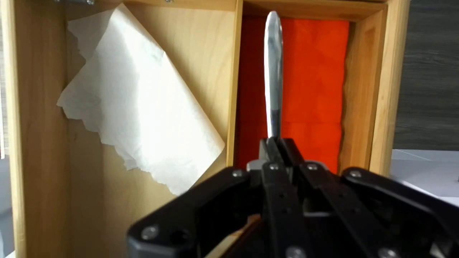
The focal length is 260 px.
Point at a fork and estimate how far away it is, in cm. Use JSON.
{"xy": [273, 67], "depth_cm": 16.8}
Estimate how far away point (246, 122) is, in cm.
33.0
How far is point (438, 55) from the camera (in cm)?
106.8
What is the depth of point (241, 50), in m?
0.32
